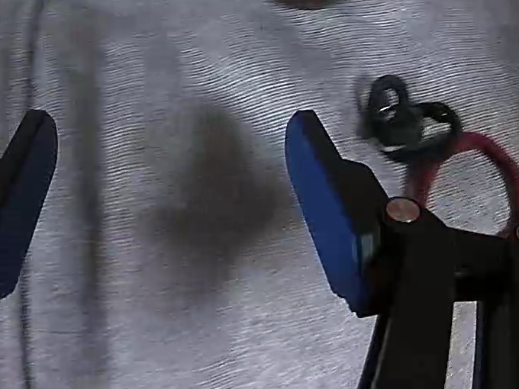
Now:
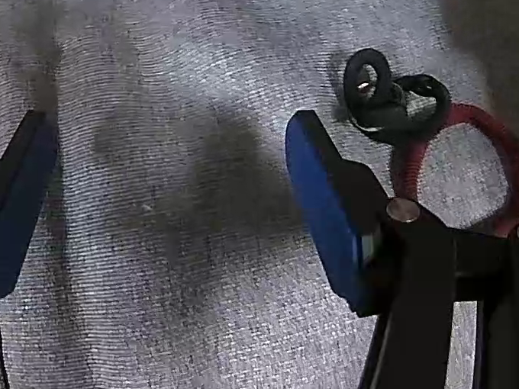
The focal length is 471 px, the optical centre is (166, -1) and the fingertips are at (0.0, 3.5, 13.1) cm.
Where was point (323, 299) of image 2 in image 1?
[334, 302]
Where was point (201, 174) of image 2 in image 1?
[229, 179]
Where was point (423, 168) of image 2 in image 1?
[433, 188]
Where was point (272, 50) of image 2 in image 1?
[303, 70]
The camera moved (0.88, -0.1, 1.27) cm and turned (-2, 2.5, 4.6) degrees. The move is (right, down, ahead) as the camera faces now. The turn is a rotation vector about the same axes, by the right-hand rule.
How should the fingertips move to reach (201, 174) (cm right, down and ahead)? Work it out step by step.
In image 1: (229, 179)
Lens distortion: too large to triangulate
Estimated depth ≈ 13.7 cm
Right of the camera ≈ 1.0 cm
Down from the camera ≈ 5.4 cm
From the fingertips = (right, down, depth) − fingertips = (1.0, 5.4, 13.7) − (0.0, 3.5, 13.1) = (1.0, 1.9, 0.6) cm
Between the fingers? no
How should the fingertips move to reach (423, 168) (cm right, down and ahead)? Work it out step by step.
In image 1: (433, 188)
Lens distortion: too large to triangulate
Estimated depth ≈ 13.2 cm
Right of the camera ≈ 8.5 cm
Down from the camera ≈ 5.6 cm
From the fingertips = (right, down, depth) − fingertips = (8.5, 5.6, 13.2) − (0.0, 3.5, 13.1) = (8.5, 2.1, 0.1) cm
Between the fingers? no
